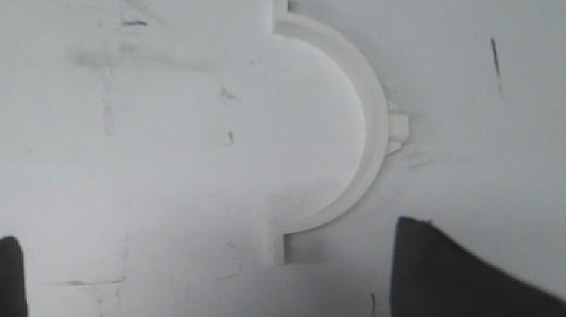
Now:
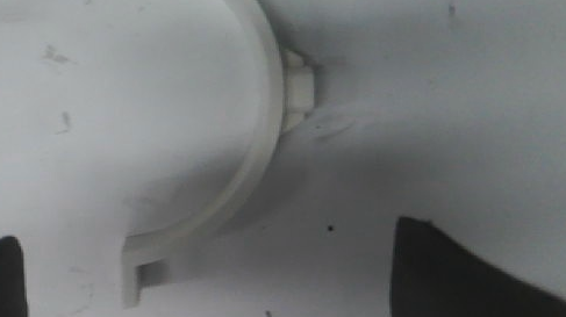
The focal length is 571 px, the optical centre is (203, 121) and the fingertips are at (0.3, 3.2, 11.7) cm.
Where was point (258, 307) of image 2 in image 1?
[365, 289]
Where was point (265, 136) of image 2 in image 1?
[373, 158]
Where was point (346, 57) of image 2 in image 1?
[428, 113]
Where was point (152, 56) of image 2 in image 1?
[291, 101]
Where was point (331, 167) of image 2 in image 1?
[419, 189]
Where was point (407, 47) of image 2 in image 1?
[470, 109]
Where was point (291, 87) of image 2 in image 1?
[394, 123]
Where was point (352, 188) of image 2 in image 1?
[435, 206]
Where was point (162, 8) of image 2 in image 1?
[300, 70]
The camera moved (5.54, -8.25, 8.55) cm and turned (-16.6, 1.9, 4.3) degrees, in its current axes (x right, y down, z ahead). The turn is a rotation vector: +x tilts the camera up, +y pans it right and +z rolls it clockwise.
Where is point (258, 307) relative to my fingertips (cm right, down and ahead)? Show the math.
Match in image 1: (365, 289)
Lens distortion: small
Corrected for the turn = (365, 289) rotated by (16.6, -1.9, -4.3) degrees = (344, 107)
Disparity in y = 107 - 307 = -200 px
Pixels from centre = 107 - 121 = -14 px
Depth = (focal length × move down - pixels from centre × move ahead) / disparity = (571 × (-8.25) - (-14) × 8.55) / (-200) = (-4710.75 - (-119.7)) / (-200) = -4591.05 / (-200) = 23.0 cm
Right of the camera = (x - centre x) × depth / focal length = (258 - 203) × 23.0 / 571 = 2.2 cm
Down from the camera = (y - centre y) × depth / focal length = (307 - 121) × 23.0 / 571 = 7.5 cm
From the fingertips = (right, down, depth) - fingertips = (2.2, 7.5, 23.0) - (0.3, 3.2, 11.7) = (1.9, 4.3, 11.3) cm
Is that point where the fingertips would close? no
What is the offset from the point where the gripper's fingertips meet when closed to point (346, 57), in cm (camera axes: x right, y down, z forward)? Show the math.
Match in image 1: (428, 113)
Lens distortion: small
Corrected for the turn = (428, 113) rotated by (16.6, -1.9, -4.3) degrees = (410, -74)
Disparity in y = -74 - 57 = -131 px
Pixels from centre = -74 - 121 = -195 px
Depth = (focal length × move down - pixels from centre × move ahead) / disparity = (571 × (-8.25) - (-195) × 8.55) / (-131) = (-4710.75 - (-1667.25)) / (-131) = -3043.5 / (-131) = 23.2 cm
Right of the camera = (x - centre x) × depth / focal length = (346 - 203) × 23.2 / 571 = 5.8 cm
Down from the camera = (y - centre y) × depth / focal length = (57 - 121) × 23.2 / 571 = -2.6 cm
From the fingertips = (right, down, depth) - fingertips = (5.8, -2.6, 23.2) - (0.3, 3.2, 11.7) = (5.5, -5.8, 11.5) cm
Is that point where the fingertips would close? no
